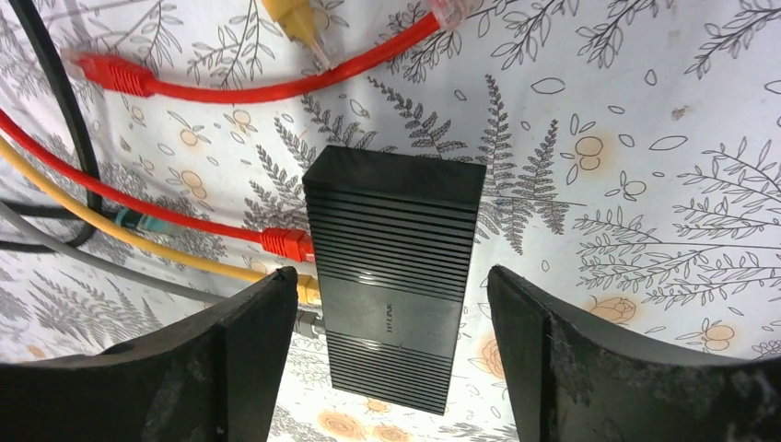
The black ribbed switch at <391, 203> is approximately 6 cm in width.
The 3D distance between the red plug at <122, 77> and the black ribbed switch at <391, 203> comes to 12 cm.
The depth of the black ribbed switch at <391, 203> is 14 cm.
